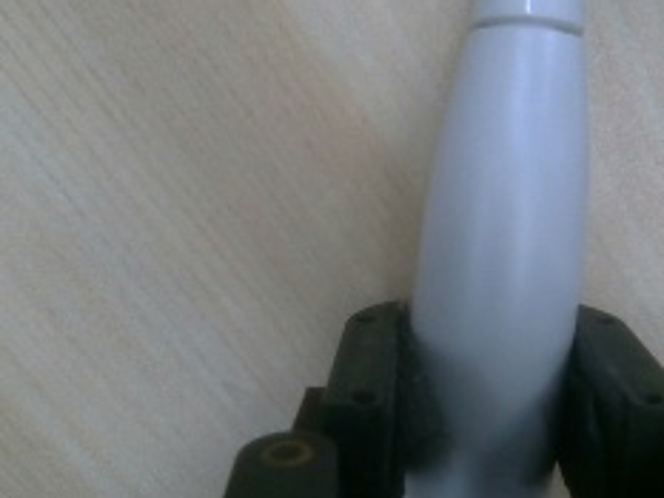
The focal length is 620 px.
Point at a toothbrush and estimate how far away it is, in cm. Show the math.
Location: (502, 231)
Edge pixels: (411, 299), (575, 323)
Size in pixels = √((575 − 411)² + (323 − 299)²) = 166 px
Physical size ≈ 2.3 cm
Depth = focal length × physical size ÷ size in pixels = 620 × 2.3 ÷ 166 = 8.6 cm
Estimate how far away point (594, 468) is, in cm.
8.0
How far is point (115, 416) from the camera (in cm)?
11.5
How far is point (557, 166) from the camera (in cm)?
7.9
